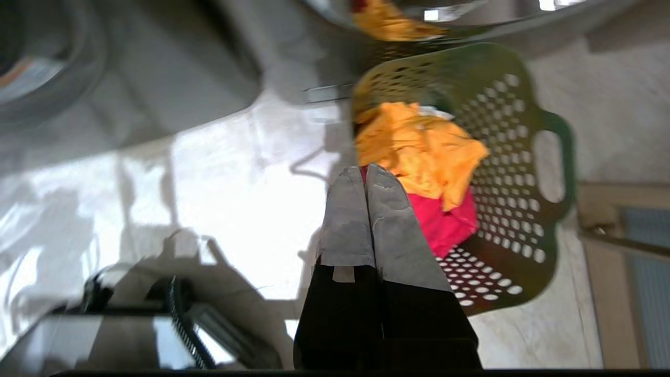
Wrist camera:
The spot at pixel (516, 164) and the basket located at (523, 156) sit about 22 millimetres from each other.
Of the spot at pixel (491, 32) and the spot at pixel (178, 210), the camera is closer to the spot at pixel (491, 32).
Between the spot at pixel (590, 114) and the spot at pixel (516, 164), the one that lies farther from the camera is the spot at pixel (590, 114).
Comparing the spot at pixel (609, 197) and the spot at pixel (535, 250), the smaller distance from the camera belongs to the spot at pixel (535, 250).
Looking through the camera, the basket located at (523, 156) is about 531 millimetres away.
